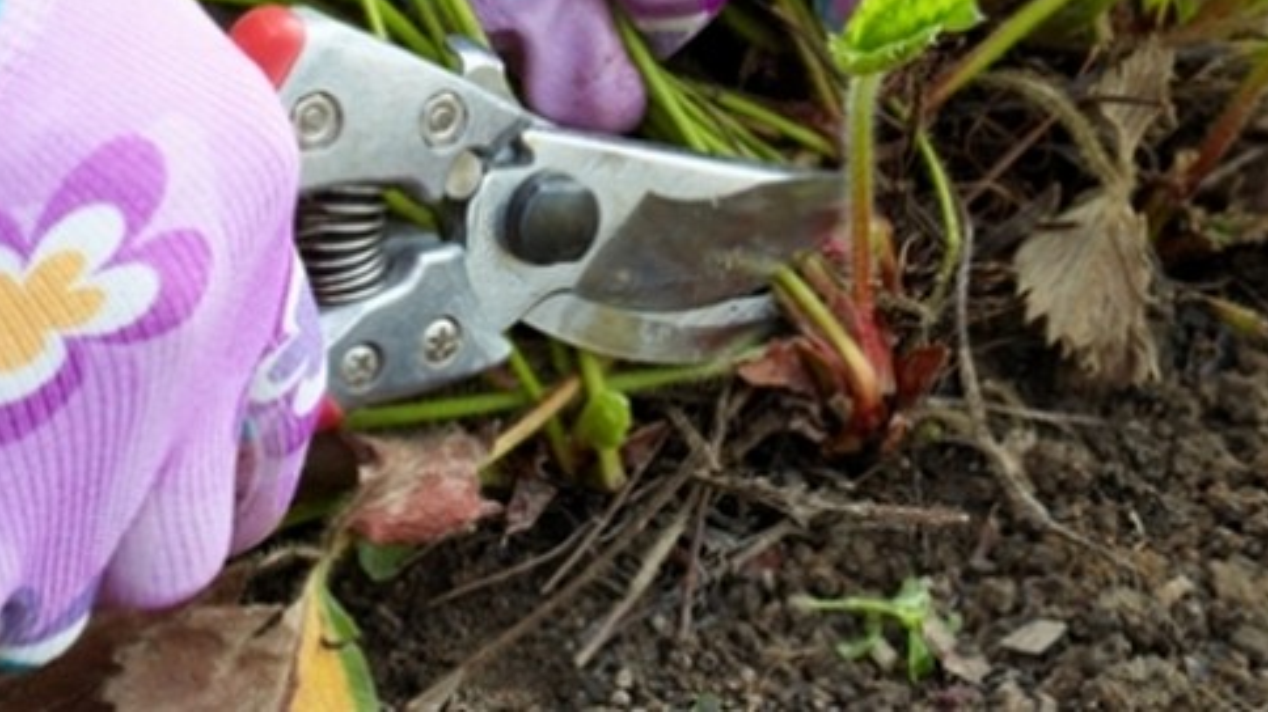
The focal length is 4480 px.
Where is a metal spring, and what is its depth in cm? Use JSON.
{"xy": [344, 242], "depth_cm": 76.1}
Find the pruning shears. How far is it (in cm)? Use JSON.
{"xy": [470, 247], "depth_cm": 77.1}
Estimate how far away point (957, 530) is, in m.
0.83
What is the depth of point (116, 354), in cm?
69.2
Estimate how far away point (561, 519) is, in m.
0.82
